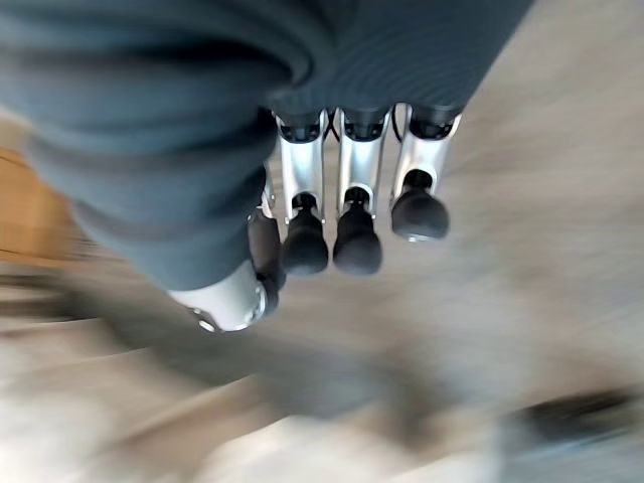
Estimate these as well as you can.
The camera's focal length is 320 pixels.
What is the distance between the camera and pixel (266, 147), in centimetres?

6 centimetres.

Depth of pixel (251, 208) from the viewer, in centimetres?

7 centimetres.

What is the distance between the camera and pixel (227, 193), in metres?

0.06 metres.

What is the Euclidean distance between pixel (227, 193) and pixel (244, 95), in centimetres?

2 centimetres.

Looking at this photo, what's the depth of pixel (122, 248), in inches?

3 inches.

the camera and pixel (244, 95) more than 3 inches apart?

No.

